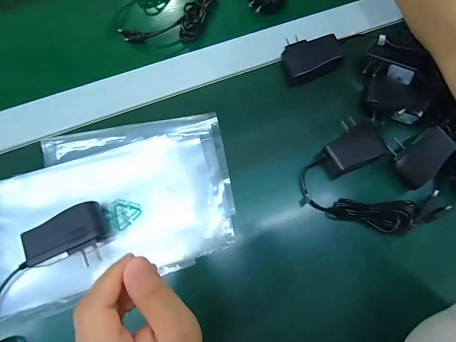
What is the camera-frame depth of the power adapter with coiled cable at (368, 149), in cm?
34.5
